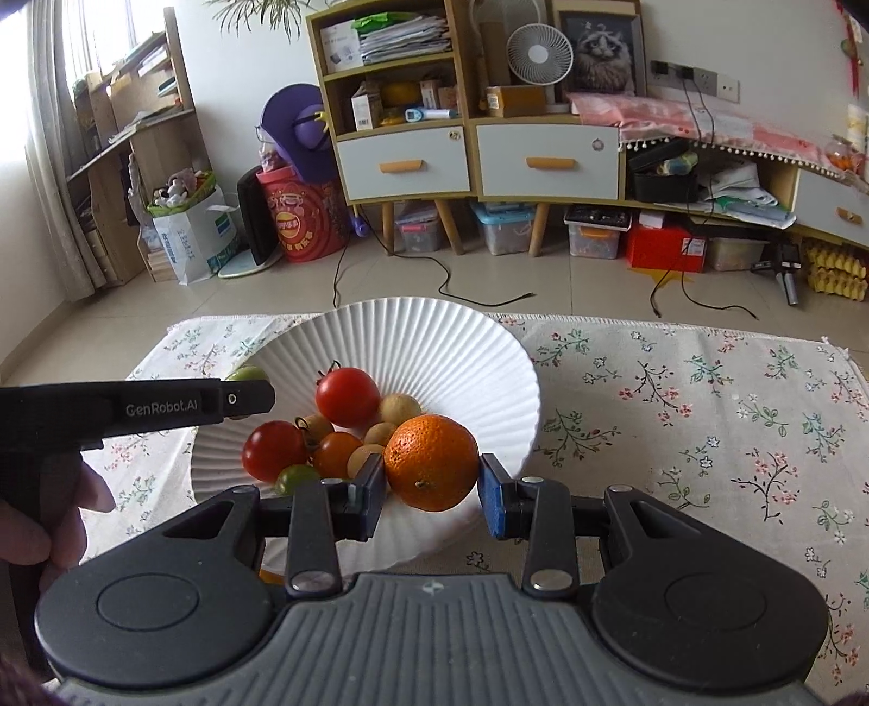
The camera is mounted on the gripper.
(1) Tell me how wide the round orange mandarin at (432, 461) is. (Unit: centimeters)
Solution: around 3.3 cm
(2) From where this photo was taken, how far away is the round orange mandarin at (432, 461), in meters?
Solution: around 0.128 m
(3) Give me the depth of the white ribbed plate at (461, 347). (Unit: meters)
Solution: around 0.264 m
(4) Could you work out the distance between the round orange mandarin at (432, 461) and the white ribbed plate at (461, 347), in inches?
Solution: around 5.7 in
